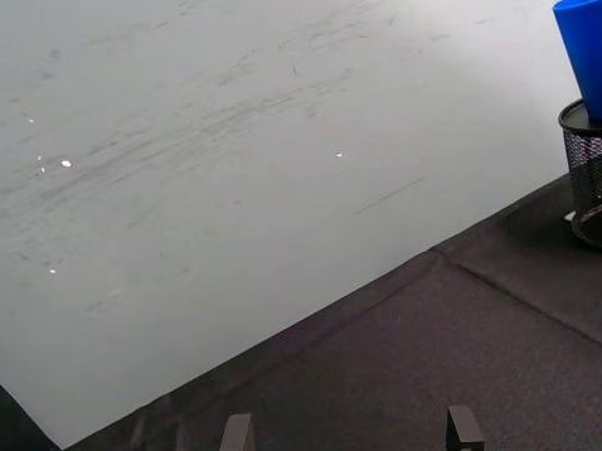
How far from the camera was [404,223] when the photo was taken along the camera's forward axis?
2.467 ft

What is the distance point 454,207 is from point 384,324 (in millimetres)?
430

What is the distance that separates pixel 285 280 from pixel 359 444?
0.44 meters

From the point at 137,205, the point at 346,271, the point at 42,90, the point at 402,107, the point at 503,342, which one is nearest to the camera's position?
the point at 503,342

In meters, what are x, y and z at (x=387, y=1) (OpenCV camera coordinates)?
(0.114, -0.294, 0.648)

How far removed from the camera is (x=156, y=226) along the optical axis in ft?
2.17

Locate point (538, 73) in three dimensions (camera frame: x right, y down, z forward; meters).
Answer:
(0.361, -0.231, 0.734)

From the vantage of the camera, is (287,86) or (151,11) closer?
(151,11)

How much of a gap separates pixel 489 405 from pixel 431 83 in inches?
20.57

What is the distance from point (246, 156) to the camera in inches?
26.10

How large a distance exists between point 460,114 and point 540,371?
0.51 metres

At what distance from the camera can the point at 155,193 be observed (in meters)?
0.65

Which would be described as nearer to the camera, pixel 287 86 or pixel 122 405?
pixel 287 86

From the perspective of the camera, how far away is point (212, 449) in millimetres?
343

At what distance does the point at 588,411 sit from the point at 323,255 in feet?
1.64

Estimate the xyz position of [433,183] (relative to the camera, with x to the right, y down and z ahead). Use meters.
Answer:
(0.202, -0.064, 0.744)

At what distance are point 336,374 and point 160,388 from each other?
0.46 meters

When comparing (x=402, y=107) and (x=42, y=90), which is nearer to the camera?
(x=42, y=90)

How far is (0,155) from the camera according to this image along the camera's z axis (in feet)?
1.95

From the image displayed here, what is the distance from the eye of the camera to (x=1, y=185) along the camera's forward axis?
0.60m

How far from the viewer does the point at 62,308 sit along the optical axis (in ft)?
2.17

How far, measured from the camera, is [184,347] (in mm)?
721

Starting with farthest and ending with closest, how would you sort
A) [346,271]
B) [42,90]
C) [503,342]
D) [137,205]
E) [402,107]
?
[346,271], [402,107], [137,205], [42,90], [503,342]
